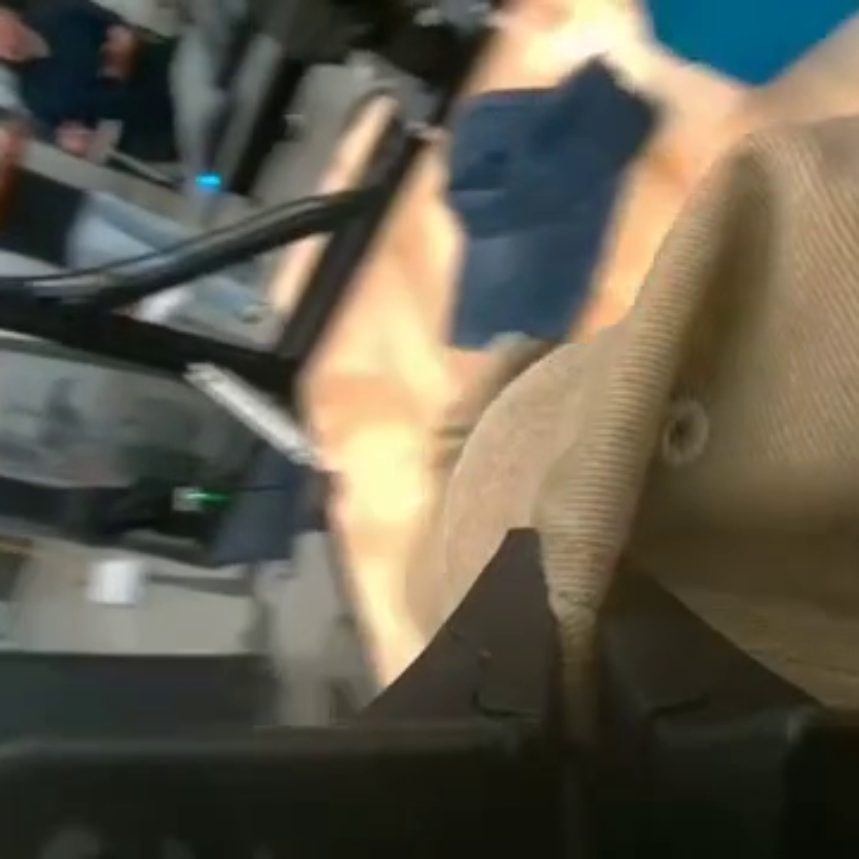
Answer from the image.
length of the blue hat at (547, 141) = 18 cm
